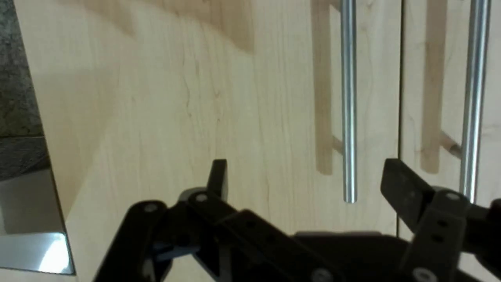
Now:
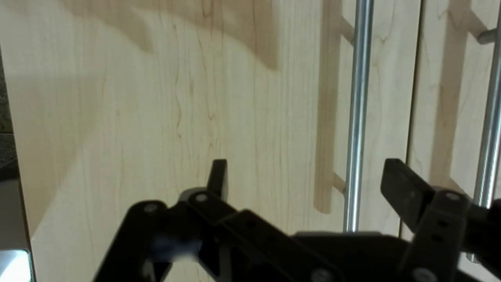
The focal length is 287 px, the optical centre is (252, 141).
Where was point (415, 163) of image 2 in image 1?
[407, 119]
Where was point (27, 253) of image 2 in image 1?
[63, 235]
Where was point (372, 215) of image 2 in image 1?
[372, 172]
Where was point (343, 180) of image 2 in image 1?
[342, 141]
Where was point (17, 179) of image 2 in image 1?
[48, 168]
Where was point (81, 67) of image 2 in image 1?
[97, 60]
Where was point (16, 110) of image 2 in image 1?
[43, 105]
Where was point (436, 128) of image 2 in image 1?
[425, 84]
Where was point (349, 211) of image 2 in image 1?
[348, 166]
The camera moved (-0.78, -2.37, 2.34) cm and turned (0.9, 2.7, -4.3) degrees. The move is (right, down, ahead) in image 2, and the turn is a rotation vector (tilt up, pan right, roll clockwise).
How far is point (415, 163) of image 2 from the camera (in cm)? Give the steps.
Match in image 1: (407, 119)
Lens distortion: small
Without the rotation = (407, 119) rotated by (-0.9, -2.7, 4.3) degrees = (391, 135)
Shift in y = 135 - 163 = -28 px
Pixels from centre = 135 - 141 = -6 px
Depth = (focal length * move down - pixels from centre * move ahead) / shift = (287 * (-2.37) - (-6) * 2.34) / (-28) = (-680.19 - (-14.04)) / (-28) = -666.15 / (-28) = 23.8 cm
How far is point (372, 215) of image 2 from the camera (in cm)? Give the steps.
Match in image 1: (372, 172)
Lens distortion: small
Without the rotation = (372, 172) rotated by (-0.9, -2.7, 4.3) degrees = (354, 184)
Shift in y = 184 - 215 = -31 px
Pixels from centre = 184 - 141 = 43 px
Depth = (focal length * move down - pixels from centre * move ahead) / shift = (287 * (-2.37) - 43 * 2.34) / (-31) = (-680.19 - 100.62) / (-31) = -780.81 / (-31) = 25.2 cm
